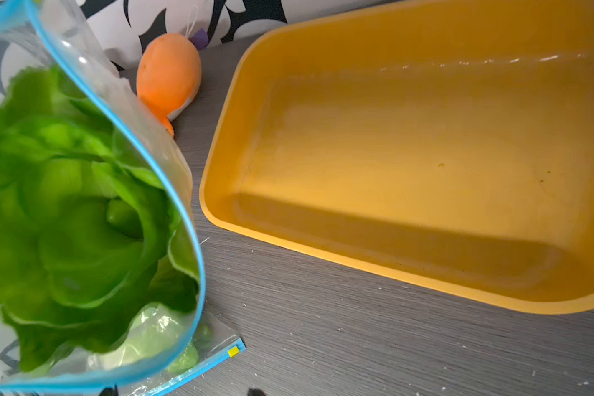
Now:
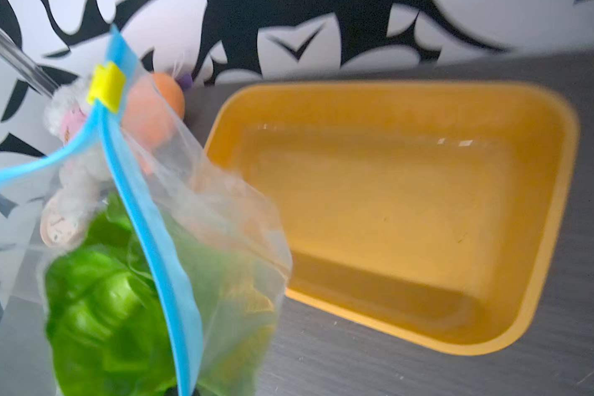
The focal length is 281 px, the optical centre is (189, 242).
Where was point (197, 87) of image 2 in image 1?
[214, 46]
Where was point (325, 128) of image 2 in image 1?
[361, 67]
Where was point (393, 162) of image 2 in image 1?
[449, 96]
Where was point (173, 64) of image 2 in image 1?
[186, 21]
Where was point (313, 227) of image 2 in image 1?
[350, 183]
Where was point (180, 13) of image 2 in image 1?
out of view
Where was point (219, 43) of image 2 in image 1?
out of view
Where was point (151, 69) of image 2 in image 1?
[163, 32]
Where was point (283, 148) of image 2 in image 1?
[312, 99]
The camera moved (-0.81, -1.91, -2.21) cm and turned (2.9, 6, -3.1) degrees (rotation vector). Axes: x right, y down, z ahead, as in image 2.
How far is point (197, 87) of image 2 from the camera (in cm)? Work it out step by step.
In image 1: (214, 46)
Lens distortion: small, but non-square pixels can throw off triangulation
Estimated depth ≈ 54.2 cm
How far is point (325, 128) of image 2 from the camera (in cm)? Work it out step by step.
In image 1: (361, 67)
Lens distortion: small, but non-square pixels can throw off triangulation
Estimated depth ≈ 38.9 cm
